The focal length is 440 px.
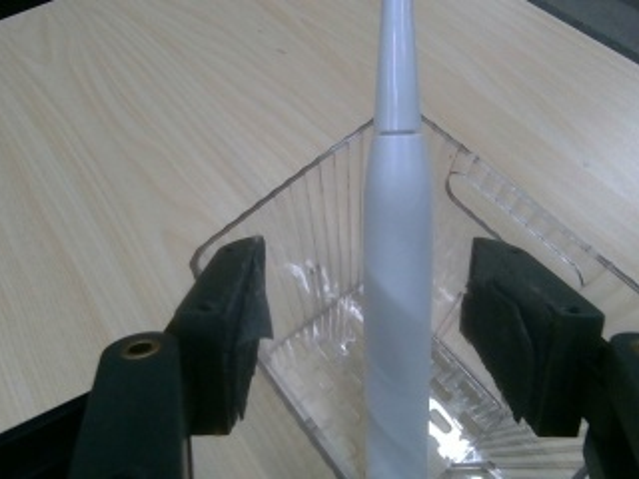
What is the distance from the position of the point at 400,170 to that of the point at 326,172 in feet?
0.091

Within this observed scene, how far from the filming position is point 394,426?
0.141 meters

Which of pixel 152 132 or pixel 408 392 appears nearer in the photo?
pixel 408 392

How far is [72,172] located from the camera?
293mm

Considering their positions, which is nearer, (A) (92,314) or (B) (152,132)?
(A) (92,314)

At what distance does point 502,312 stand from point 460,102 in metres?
0.270

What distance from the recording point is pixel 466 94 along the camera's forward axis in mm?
322

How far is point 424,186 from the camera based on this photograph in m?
0.137

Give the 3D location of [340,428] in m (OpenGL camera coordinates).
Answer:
(0.010, -0.090, -0.207)

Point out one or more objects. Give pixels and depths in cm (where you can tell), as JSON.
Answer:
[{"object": "toothbrush handle", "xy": [398, 260], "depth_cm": 13.7}, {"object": "ribbed clear box", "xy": [310, 196]}]

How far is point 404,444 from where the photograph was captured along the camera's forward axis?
14.2 centimetres

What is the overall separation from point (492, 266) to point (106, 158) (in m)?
0.283

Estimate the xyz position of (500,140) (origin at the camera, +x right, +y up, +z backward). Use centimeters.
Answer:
(12.6, 6.9, -29.9)

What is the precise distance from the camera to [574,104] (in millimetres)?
315

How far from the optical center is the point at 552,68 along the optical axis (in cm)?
33.5

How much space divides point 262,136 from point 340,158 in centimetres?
16.8

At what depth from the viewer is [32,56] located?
35.7 cm
